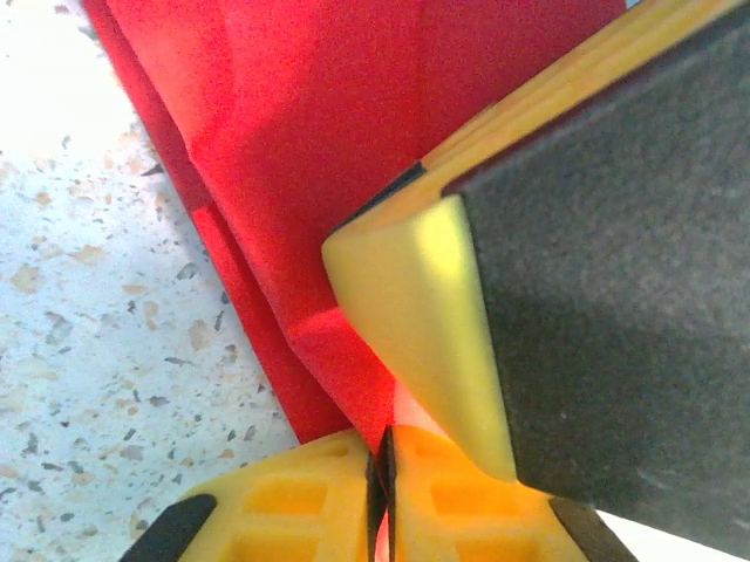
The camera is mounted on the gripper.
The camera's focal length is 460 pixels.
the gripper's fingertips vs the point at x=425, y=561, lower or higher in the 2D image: higher
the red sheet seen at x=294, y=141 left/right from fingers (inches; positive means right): -0.6
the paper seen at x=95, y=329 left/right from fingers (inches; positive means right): -1.8
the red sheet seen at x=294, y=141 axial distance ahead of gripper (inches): 0.5
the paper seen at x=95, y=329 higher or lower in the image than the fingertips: higher
